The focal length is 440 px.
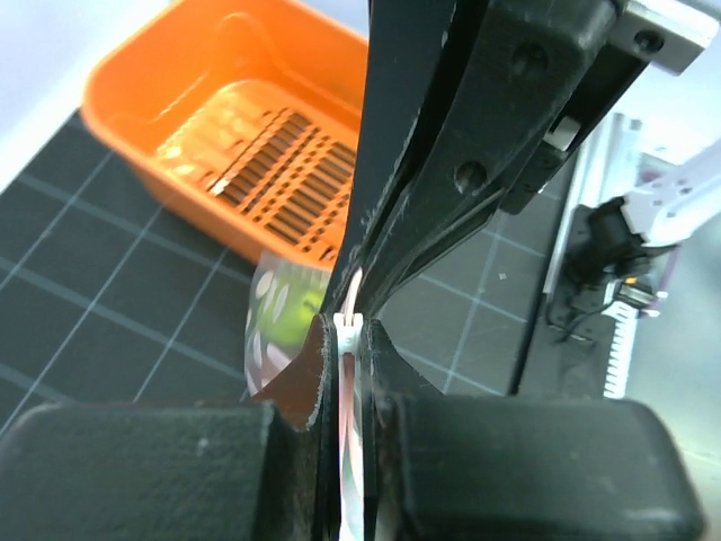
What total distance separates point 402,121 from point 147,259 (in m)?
0.522

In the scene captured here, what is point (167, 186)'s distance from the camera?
1.450ft

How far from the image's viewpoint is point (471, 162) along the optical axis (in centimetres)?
11.8

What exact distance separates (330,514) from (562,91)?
95mm

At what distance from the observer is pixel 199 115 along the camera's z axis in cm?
61.8

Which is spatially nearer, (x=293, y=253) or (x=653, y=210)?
(x=293, y=253)

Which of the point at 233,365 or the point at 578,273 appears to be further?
the point at 578,273

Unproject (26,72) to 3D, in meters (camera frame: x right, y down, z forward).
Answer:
(-0.434, -0.259, 0.566)

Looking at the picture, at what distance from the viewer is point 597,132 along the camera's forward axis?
716mm

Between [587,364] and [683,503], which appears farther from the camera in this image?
[587,364]

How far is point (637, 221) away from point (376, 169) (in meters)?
0.444

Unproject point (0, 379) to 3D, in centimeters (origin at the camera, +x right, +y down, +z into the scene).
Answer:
(-40.2, 11.8, 48.7)

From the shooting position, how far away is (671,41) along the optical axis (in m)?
0.092

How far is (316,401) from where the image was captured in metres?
0.080

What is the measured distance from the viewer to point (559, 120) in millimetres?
134

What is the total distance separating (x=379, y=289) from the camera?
149mm

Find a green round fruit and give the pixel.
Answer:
(295, 319)

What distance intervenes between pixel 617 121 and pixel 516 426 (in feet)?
2.800
